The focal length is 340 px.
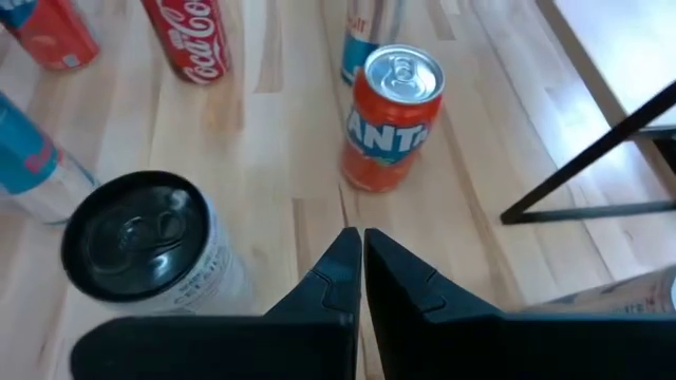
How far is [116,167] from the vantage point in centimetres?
31.9

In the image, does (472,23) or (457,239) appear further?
(472,23)

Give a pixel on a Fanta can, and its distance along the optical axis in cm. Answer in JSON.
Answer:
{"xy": [391, 117], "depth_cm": 22.7}

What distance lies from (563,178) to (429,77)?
123 millimetres

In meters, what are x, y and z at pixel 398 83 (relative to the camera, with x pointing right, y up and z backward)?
(0.041, 0.068, -0.228)

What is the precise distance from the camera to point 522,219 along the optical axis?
32.2cm

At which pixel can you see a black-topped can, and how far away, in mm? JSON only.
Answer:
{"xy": [148, 248], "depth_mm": 133}

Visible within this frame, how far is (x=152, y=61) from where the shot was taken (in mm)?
385

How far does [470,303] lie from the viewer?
0.203 ft

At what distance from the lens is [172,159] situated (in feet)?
1.07

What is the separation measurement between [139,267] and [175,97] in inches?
11.10

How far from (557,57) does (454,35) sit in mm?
134

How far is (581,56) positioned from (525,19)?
30.5 cm

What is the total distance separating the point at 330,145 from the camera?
35.0cm

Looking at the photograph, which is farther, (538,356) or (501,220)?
(501,220)

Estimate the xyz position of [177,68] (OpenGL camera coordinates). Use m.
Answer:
(-0.163, 0.122, -0.352)

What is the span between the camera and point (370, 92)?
0.744 feet

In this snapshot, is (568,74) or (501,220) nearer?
(501,220)

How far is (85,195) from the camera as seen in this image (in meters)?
0.28
